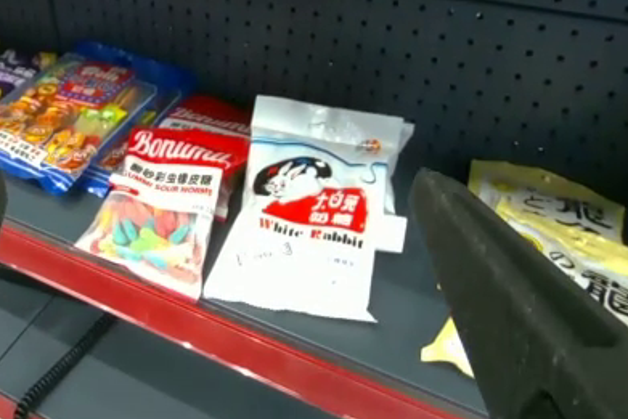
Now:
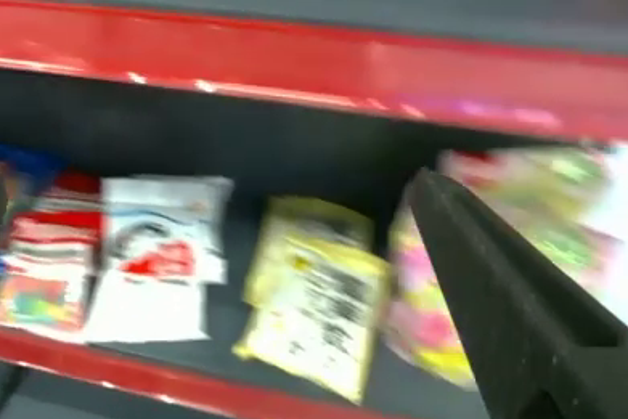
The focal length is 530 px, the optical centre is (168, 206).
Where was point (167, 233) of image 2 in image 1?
[334, 174]
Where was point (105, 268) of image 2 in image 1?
[241, 209]
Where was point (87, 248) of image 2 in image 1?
[221, 178]
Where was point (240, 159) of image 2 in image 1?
[440, 98]
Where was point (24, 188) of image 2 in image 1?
[145, 101]
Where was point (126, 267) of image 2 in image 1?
[274, 209]
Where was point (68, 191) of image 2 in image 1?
[198, 114]
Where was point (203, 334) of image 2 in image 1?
[367, 316]
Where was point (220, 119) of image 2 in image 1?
[428, 34]
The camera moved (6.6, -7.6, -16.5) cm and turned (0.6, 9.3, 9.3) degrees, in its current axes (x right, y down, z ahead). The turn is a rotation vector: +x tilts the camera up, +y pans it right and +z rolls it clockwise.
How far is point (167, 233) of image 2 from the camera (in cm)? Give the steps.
In image 1: (334, 174)
Lens distortion: small
With the camera's turn undone = (334, 174) rotated by (-0.6, -9.3, -9.3) degrees = (237, 162)
Disparity in y = 162 - 233 = -71 px
Pixels from centre = 162 - 206 = -44 px
Depth = (focal length · move down - pixels from centre · move ahead) / disparity = (530 · (-7.6) - (-44) · (-16.5)) / (-71) = (-4028 - 726) / (-71) = -4754 / (-71) = 67.0 cm
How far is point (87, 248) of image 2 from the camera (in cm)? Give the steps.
In image 1: (221, 178)
Lens distortion: small
With the camera's turn undone = (221, 178) rotated by (-0.6, -9.3, -9.3) degrees = (130, 182)
Disparity in y = 182 - 248 = -66 px
Pixels from centre = 182 - 206 = -24 px
Depth = (focal length · move down - pixels from centre · move ahead) / disparity = (530 · (-7.6) - (-24) · (-16.5)) / (-66) = (-4028 - 396) / (-66) = -4424 / (-66) = 67.0 cm
